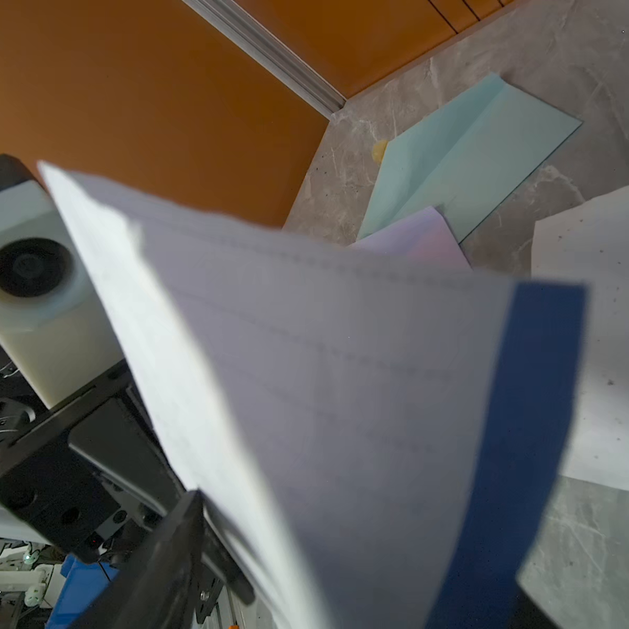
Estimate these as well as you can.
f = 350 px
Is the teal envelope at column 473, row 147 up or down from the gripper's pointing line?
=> Up
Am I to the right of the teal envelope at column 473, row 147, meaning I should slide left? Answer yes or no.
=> No
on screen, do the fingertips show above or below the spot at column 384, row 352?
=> Below
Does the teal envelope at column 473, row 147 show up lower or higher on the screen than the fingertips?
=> Higher
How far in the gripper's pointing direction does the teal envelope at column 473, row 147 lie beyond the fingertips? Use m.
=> 0.332 meters
